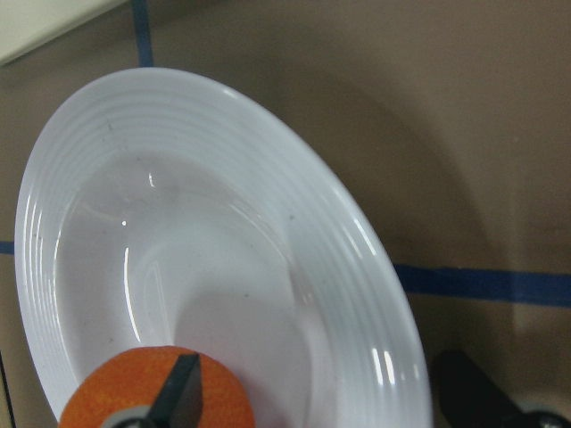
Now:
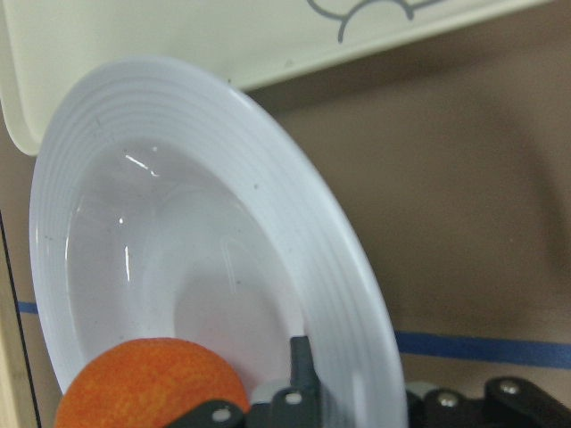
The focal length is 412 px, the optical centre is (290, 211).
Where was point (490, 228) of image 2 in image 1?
[489, 124]
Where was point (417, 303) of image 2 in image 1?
[392, 227]
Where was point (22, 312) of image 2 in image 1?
out of view
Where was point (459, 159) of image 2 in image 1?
[454, 32]
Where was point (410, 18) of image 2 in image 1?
out of view
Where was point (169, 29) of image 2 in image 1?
out of view
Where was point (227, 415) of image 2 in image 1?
on the gripper
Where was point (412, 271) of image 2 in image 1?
[388, 186]
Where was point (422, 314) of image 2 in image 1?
[398, 240]
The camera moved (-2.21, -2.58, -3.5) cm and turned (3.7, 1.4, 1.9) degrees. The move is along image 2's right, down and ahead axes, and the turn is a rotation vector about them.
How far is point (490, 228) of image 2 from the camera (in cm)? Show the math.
Match in image 1: (489, 124)
Lens distortion: small
With the camera's turn undone = (489, 124) rotated by (-3.7, -1.4, -1.9) degrees = (472, 146)
Parallax in y = 146 - 228 = -82 px
Pixels from centre = 146 - 211 = -65 px
Depth = (focal length * move down - pixels from centre * move ahead) / parallax = (412 * (-2.58) - (-65) * (-3.5)) / (-82) = (-1062.96 - 227.5) / (-82) = -1290.46 / (-82) = 15.7 cm
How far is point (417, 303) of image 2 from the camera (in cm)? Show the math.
Match in image 1: (392, 227)
Lens distortion: small
With the camera's turn undone = (392, 227) rotated by (-3.7, -1.4, -1.9) degrees = (383, 250)
Parallax in y = 250 - 303 = -53 px
Pixels from centre = 250 - 211 = 39 px
Depth = (focal length * move down - pixels from centre * move ahead) / parallax = (412 * (-2.58) - 39 * (-3.5)) / (-53) = (-1062.96 - (-136.5)) / (-53) = -926.46 / (-53) = 17.5 cm
